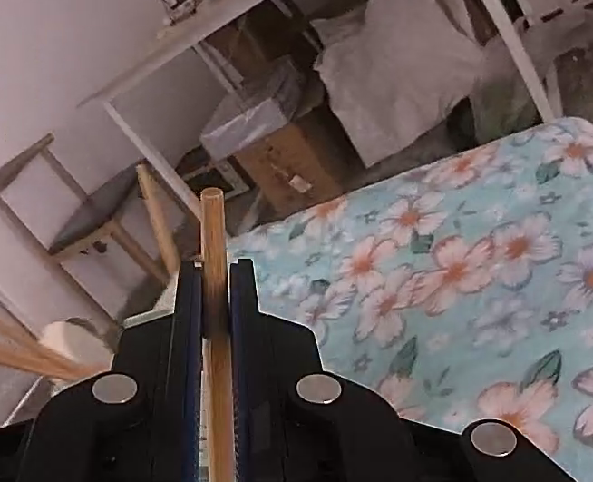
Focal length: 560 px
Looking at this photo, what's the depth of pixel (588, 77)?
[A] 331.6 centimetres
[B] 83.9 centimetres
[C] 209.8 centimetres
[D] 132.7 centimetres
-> D
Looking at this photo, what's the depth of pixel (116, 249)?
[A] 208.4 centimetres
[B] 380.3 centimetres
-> A
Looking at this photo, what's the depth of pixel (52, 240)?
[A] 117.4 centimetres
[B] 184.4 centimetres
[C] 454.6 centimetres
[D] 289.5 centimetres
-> B
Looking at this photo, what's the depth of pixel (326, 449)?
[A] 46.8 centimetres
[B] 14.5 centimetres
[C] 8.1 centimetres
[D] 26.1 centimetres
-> C
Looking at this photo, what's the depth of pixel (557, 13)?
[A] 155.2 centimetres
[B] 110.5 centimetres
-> A
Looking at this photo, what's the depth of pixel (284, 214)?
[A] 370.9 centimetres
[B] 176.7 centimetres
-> B
